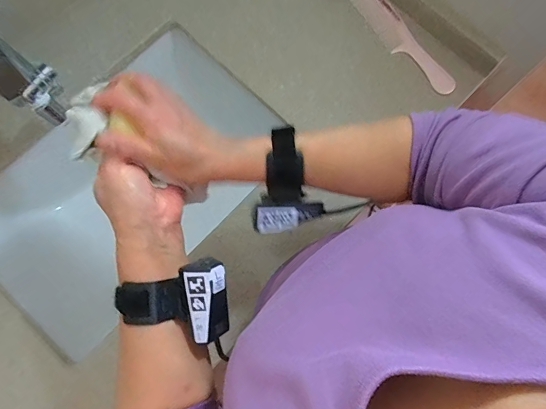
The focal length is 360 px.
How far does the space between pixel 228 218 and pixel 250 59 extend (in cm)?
25.4

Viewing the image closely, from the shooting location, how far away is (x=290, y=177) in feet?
1.175

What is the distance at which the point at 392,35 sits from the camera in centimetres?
56.7

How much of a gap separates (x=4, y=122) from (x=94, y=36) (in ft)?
0.627

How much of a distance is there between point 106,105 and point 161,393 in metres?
0.248

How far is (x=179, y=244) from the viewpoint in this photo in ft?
1.117

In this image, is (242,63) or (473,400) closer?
(473,400)

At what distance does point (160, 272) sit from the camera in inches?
12.55

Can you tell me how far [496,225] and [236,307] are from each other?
367 millimetres

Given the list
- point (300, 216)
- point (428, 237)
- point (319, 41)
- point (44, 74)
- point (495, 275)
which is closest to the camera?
point (495, 275)

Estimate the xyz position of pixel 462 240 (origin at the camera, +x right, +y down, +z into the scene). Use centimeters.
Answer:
(10.8, 2.0, 19.9)

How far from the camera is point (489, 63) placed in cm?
52.1

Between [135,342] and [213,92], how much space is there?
39.7 cm

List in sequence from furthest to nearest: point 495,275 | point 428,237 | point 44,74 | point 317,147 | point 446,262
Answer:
point 44,74, point 317,147, point 428,237, point 446,262, point 495,275

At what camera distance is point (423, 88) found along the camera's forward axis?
0.547 m

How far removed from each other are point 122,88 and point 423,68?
43.6cm

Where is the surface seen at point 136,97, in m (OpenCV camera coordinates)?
(-0.121, -0.095, 0.341)

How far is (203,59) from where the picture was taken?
0.582 meters

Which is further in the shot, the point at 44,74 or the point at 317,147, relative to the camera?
the point at 44,74

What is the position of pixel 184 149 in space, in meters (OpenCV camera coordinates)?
(-0.076, -0.048, 0.325)

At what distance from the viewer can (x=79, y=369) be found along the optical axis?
0.495 metres

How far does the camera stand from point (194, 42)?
59.9 centimetres

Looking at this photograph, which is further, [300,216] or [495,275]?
[300,216]
